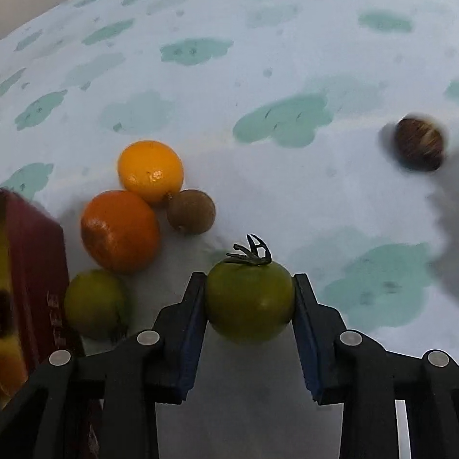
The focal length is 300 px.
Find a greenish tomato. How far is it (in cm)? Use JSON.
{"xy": [250, 292], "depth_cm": 10.1}
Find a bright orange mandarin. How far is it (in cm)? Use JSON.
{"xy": [118, 224], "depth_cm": 12.8}
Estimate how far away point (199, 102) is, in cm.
20.7
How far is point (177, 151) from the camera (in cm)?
18.7
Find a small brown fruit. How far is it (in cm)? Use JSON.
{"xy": [191, 211], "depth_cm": 14.5}
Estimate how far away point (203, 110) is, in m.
0.202
